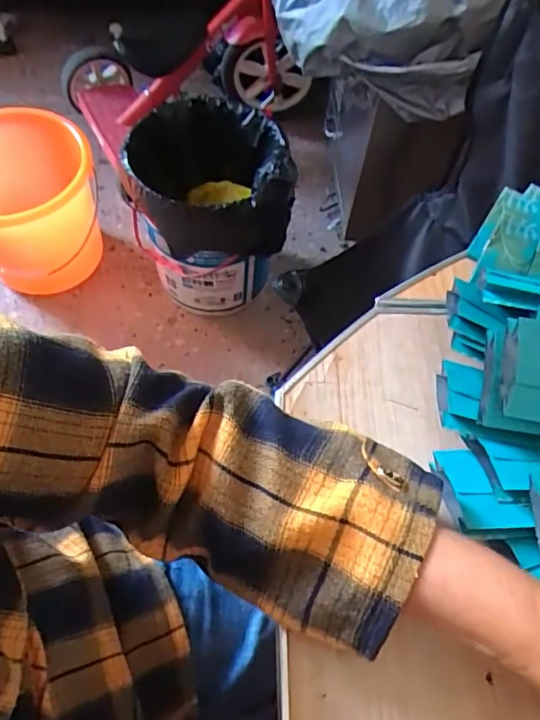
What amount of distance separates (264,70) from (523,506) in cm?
149.3

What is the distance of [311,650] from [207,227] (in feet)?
2.735

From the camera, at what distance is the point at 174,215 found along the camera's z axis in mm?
979

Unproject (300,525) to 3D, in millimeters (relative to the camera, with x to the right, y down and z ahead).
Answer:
(14, 75, 243)

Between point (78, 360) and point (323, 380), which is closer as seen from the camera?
point (78, 360)

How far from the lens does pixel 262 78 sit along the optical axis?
1.485 meters

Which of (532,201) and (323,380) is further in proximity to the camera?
(532,201)

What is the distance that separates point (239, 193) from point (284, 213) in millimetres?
137

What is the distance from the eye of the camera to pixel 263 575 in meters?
0.263

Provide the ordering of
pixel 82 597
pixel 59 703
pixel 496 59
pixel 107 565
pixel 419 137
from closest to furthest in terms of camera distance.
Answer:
pixel 59 703 → pixel 82 597 → pixel 107 565 → pixel 496 59 → pixel 419 137

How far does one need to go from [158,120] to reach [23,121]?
0.309 m

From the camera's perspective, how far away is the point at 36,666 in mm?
333

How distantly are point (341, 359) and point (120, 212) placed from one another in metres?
1.183

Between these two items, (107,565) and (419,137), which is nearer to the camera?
(107,565)

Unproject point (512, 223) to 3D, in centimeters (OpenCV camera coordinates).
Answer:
(17.1, -9.6, 37.8)

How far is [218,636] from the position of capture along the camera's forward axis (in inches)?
18.12

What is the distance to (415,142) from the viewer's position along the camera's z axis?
961 mm

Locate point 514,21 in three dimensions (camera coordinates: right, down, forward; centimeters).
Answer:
(32.5, -45.0, 71.2)

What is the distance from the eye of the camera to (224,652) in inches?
18.01

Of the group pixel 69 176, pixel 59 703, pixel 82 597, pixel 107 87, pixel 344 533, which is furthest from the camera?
pixel 107 87

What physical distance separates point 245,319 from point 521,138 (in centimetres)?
69.5

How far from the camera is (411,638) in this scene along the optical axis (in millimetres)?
279

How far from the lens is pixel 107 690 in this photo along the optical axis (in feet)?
1.198
